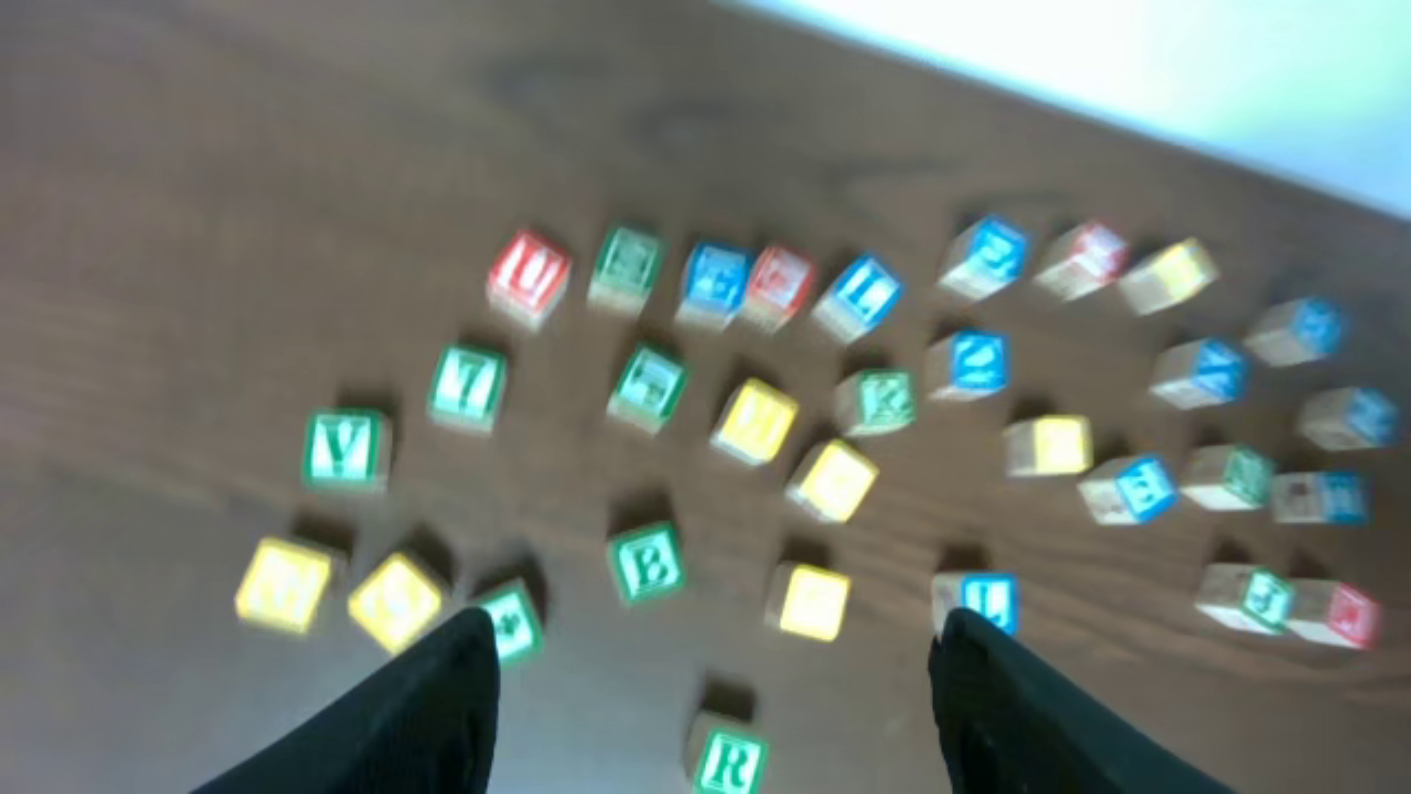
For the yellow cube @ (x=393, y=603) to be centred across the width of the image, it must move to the right.
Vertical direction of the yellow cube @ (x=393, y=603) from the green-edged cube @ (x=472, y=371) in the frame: down
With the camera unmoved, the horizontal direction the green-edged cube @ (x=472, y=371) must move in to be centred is right.
